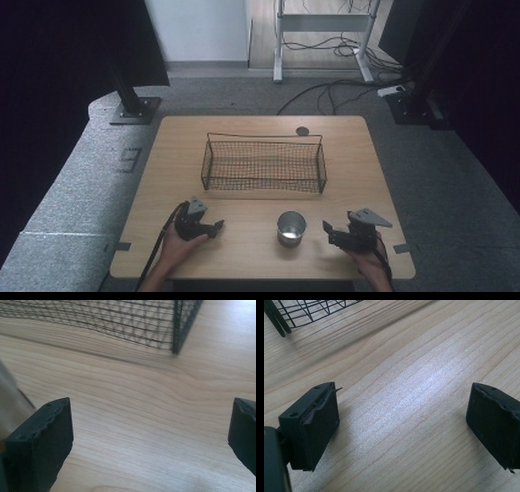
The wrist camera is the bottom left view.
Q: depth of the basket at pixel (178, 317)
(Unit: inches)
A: Maybe 6.9 in.
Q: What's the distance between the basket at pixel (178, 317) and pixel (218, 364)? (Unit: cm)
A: Close to 6.2 cm.
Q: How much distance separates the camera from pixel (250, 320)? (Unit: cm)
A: About 22.9 cm from the camera.
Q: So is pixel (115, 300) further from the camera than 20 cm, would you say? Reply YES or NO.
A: YES
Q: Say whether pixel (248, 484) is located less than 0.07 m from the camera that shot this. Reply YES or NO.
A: NO
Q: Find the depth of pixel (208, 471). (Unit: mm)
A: That's 136 mm.
